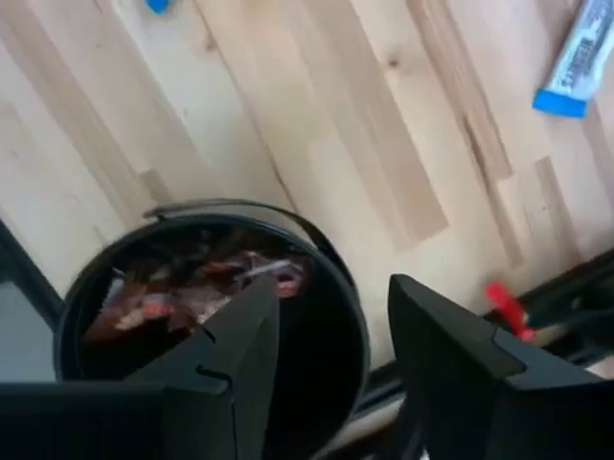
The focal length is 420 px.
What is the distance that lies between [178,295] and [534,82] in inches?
10.76

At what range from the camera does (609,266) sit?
12.19 inches

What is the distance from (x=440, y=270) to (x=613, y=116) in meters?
0.166

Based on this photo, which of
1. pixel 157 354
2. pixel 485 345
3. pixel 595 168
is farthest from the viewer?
pixel 595 168

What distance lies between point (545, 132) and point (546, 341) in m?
0.170

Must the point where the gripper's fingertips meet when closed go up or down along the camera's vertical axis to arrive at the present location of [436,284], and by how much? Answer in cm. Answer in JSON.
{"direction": "down", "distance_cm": 2.4}

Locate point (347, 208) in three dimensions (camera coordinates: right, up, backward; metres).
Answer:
(0.029, 0.015, -0.301)

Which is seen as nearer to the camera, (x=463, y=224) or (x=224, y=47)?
(x=224, y=47)

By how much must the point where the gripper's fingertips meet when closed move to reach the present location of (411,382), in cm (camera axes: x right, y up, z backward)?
(1.3, -1.6, 1.8)

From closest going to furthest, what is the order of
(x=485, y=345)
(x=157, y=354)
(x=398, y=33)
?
(x=485, y=345), (x=157, y=354), (x=398, y=33)

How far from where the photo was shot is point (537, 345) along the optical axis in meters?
0.342

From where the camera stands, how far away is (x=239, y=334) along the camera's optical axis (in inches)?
2.89

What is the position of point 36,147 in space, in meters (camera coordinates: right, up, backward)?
(-0.177, 0.054, -0.270)

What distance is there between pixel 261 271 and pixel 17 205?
0.582 feet

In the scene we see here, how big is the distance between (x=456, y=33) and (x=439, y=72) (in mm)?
26

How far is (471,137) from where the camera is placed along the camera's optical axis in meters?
0.295

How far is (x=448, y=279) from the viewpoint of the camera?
32.3 centimetres

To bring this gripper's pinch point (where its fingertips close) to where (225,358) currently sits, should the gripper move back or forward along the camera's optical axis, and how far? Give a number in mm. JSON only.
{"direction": "back", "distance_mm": 44}

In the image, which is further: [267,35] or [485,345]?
[267,35]

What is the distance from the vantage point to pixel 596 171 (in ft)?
1.017

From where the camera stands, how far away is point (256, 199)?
294 mm

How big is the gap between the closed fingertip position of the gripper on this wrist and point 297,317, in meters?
0.162

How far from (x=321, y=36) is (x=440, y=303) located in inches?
9.05

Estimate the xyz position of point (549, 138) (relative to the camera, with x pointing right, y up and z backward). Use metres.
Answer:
(0.175, 0.066, -0.300)

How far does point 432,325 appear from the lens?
7.8 cm

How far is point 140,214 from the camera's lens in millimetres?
288

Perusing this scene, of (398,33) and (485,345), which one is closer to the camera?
(485,345)
